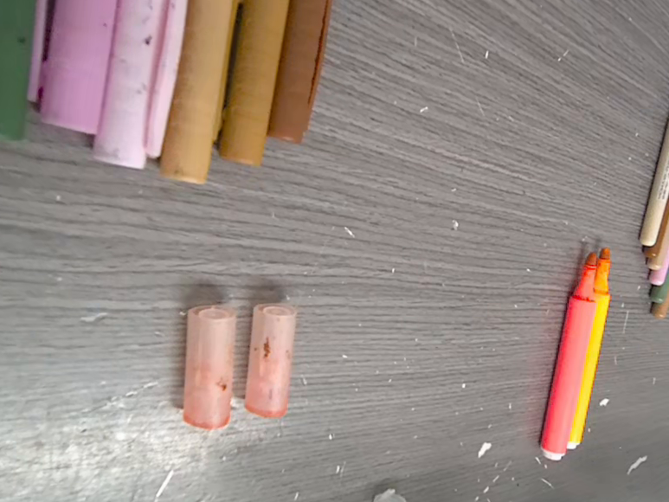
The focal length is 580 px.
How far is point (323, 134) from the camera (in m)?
0.208
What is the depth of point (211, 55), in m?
0.163
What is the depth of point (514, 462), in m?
0.354
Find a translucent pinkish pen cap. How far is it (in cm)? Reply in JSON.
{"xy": [212, 323], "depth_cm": 18.3}
